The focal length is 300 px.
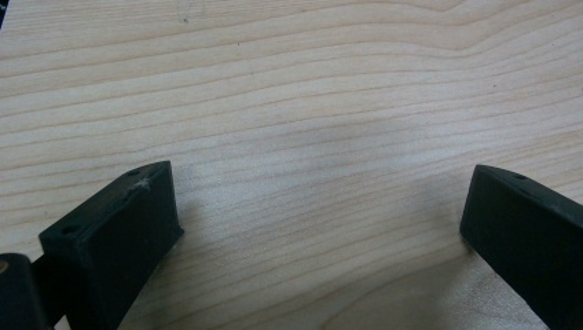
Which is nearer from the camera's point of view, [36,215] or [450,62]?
[36,215]

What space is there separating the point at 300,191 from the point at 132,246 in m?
0.053

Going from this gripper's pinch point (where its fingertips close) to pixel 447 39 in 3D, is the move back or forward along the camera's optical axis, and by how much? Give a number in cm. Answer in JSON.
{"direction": "forward", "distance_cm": 1.8}

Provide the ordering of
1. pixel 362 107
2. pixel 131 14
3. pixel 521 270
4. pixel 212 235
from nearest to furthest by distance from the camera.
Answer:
pixel 521 270 < pixel 212 235 < pixel 362 107 < pixel 131 14

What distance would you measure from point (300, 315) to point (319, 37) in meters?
0.109

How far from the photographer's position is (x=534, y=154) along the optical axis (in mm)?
106

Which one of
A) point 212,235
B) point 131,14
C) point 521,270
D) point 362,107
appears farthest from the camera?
point 131,14

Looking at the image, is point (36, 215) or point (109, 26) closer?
point (36, 215)

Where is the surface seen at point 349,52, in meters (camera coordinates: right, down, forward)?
(0.025, -0.048, 0.127)

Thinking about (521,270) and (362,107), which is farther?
(362,107)

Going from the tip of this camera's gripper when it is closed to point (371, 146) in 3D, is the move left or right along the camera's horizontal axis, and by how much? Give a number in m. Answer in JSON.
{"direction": "right", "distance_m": 0.019}

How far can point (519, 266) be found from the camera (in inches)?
2.53

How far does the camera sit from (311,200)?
9.9 centimetres

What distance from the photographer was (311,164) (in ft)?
0.342

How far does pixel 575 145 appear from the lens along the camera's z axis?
0.107m

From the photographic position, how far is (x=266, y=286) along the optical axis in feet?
0.288

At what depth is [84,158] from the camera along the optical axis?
0.105 meters

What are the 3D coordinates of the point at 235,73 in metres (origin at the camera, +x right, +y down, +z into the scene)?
(-0.022, -0.037, 0.122)

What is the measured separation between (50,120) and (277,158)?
3.47 inches

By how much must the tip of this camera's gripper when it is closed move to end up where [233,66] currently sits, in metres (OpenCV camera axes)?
(-0.034, -0.047, 0.011)

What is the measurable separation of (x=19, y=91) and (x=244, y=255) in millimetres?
113

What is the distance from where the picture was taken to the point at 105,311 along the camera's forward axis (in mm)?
57

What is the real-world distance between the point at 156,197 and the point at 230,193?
0.030 metres

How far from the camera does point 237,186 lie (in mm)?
101

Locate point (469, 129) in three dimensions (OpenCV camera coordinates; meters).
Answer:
(0.067, -0.013, 0.110)

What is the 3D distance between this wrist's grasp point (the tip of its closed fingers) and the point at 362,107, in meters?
0.033
